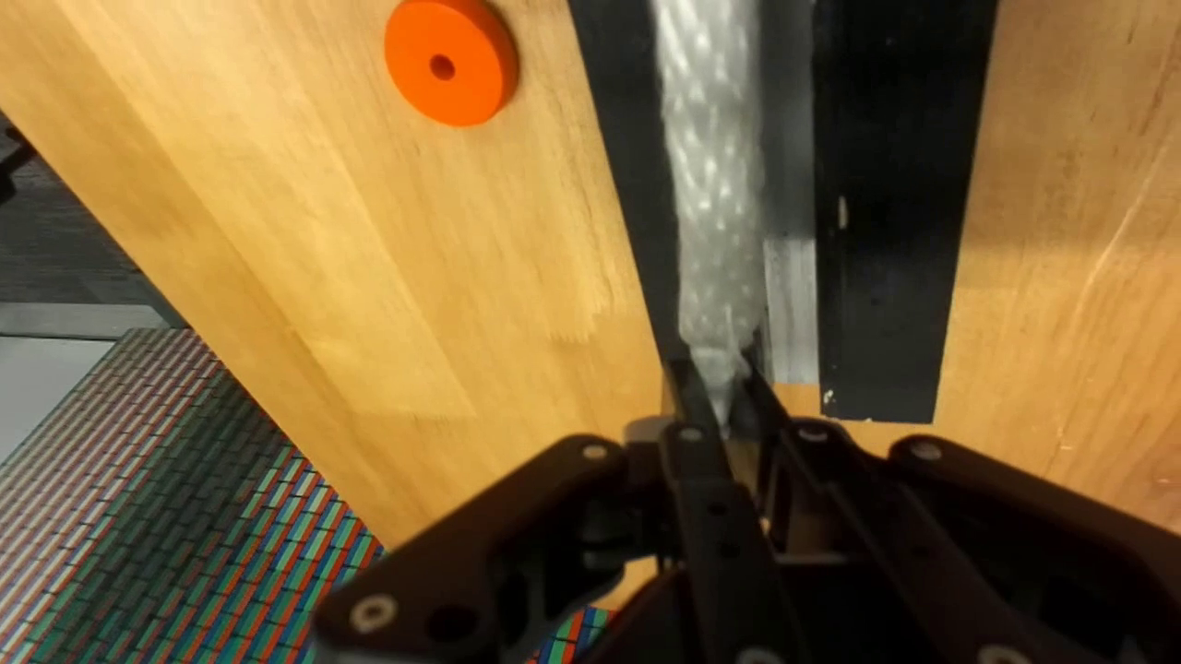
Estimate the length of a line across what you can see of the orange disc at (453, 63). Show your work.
Physical span ≈ 3.8 cm
Edges: (385, 63), (518, 63)
Span in the image = 518 - 385 = 133 px
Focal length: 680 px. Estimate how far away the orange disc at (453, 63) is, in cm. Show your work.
Distance from the camera = focal length · physical span / span in the image = 680 · 3.8 / 133 = 19.4 cm
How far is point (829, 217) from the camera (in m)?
0.134
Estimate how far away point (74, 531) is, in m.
1.116
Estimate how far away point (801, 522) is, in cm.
11.7
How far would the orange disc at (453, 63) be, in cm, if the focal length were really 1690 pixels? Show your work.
Distance from the camera = focal length · physical span / span in the image = 1690 · 3.8 / 133 = 48.3 cm
